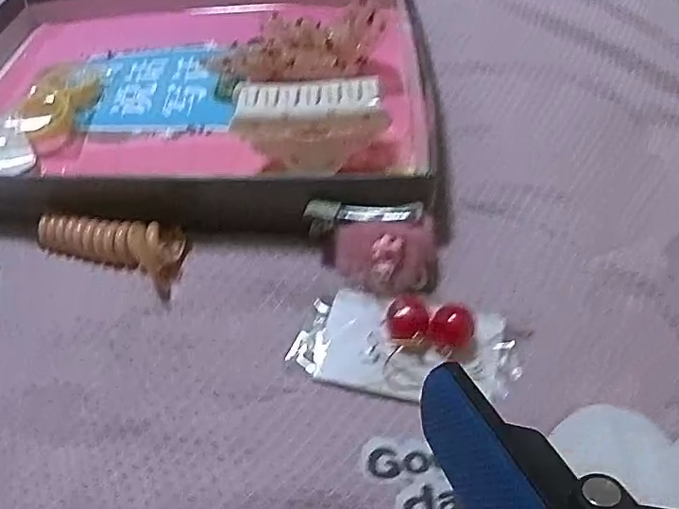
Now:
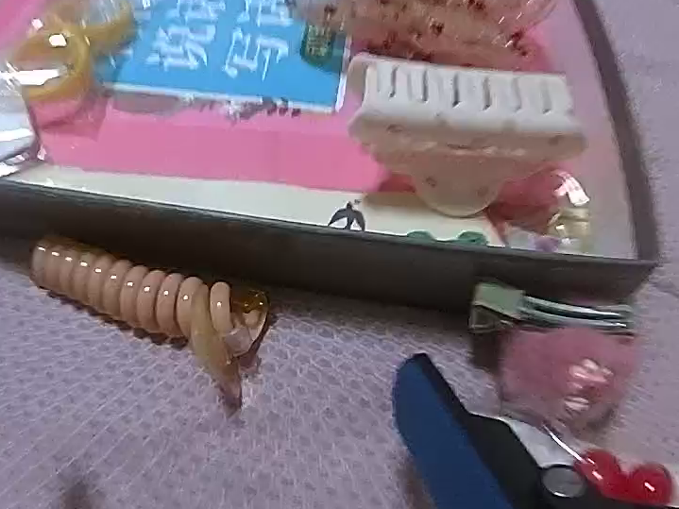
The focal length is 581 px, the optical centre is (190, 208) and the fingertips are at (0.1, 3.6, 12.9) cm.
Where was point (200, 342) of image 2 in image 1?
[141, 256]
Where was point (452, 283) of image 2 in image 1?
[298, 206]
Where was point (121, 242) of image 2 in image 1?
[94, 209]
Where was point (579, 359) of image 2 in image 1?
[379, 237]
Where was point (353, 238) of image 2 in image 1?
[232, 182]
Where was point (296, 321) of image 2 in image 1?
[206, 248]
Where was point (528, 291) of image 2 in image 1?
[345, 203]
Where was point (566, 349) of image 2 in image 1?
[370, 233]
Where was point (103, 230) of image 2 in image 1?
[82, 202]
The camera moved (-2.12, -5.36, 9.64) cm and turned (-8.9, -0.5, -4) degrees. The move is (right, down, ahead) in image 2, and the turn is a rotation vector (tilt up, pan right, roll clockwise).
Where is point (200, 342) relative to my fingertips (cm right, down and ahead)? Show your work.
Same point in image 1: (141, 256)
Lens distortion: small
Without the rotation = (141, 256) rotated by (8.9, 0.5, 4) degrees = (146, 162)
Shift in y = 162 − 342 = -180 px
Pixels from centre = 162 − 208 = -46 px
Depth = (focal length × move down − pixels from centre × move ahead) / shift = (581 × (-5.36) − (-46) × 9.64) / (-180) = (-3114.16 − (-443.44)) / (-180) = -2670.72 / (-180) = 14.8 cm
Right of the camera = (x − centre x) × depth / focal length = (200 − 190) × 14.8 / 581 = 0.3 cm
Down from the camera = (y − centre y) × depth / focal length = (342 − 208) × 14.8 / 581 = 3.4 cm
Offset = (right, down, depth) − fingertips = (0.3, 3.4, 14.8) − (0.1, 3.6, 12.9) = (0.2, -0.2, 1.9) cm
Would the fingertips close on that exact spot? no
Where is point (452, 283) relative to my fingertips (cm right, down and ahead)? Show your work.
Same point in image 1: (298, 206)
Lens distortion: noticeable, but triangulation still works here
Without the rotation = (298, 206) rotated by (8.9, 0.5, 4) degrees = (308, 123)
Shift in y = 123 − 283 = -160 px
Pixels from centre = 123 − 208 = -85 px
Depth = (focal length × move down − pixels from centre × move ahead) / shift = (581 × (-5.36) − (-85) × 9.64) / (-160) = (-3114.16 − (-819.4)) / (-160) = -2294.76 / (-160) = 14.3 cm
Right of the camera ≈ 7.0 cm
Down from the camera ≈ 2.0 cm
Offset = (right, down, depth) − fingertips = (7.0, 2.0, 14.3) − (0.1, 3.6, 12.9) = (6.9, -1.6, 1.4) cm
Would the fingertips close on that exact spot? no
